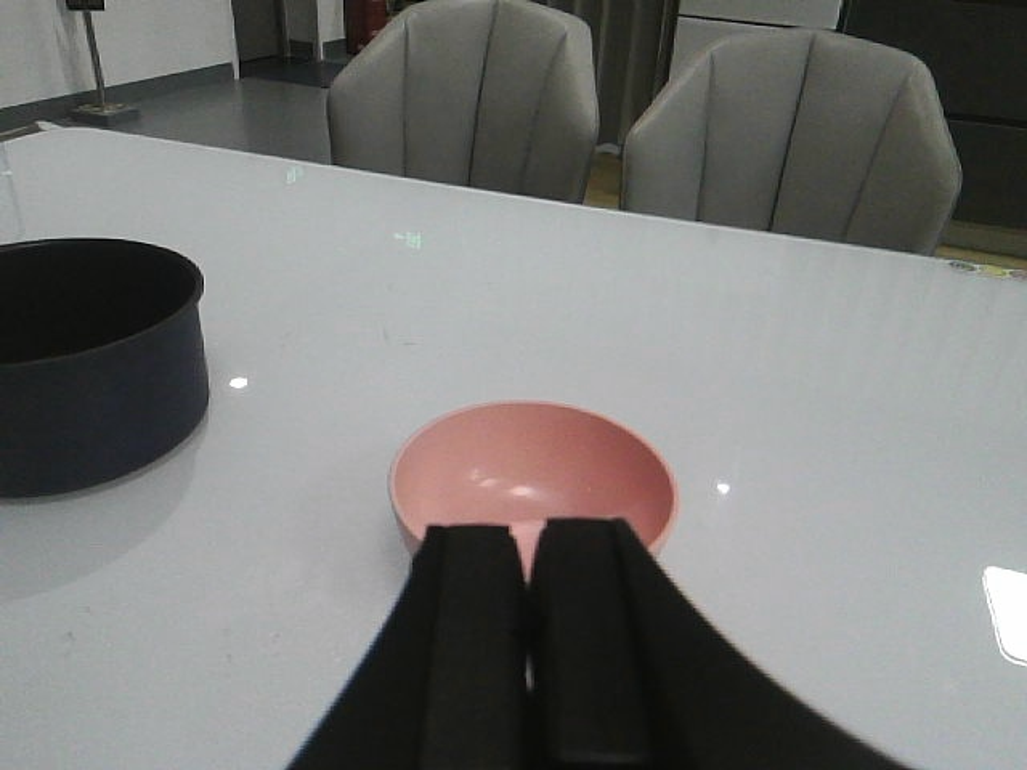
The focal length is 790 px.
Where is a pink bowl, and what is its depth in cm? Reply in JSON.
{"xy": [515, 464], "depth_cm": 41.8}
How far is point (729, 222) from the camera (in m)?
1.280
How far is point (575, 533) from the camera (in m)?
0.110
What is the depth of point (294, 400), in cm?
52.0
